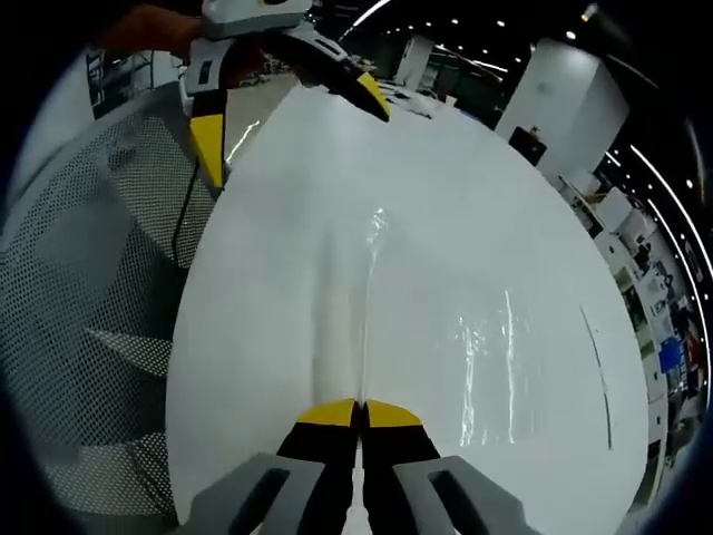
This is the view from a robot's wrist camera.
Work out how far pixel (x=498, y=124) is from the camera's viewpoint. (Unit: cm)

About 194.0 centimeters

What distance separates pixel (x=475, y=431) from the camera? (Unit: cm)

About 15.3 centimeters

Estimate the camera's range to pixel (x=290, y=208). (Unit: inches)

About 9.4 inches

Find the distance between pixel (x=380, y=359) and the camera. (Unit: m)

About 0.174 meters

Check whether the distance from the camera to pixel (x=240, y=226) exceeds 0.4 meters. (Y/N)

N

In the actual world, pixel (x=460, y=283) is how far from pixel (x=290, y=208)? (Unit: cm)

About 20.2 centimeters

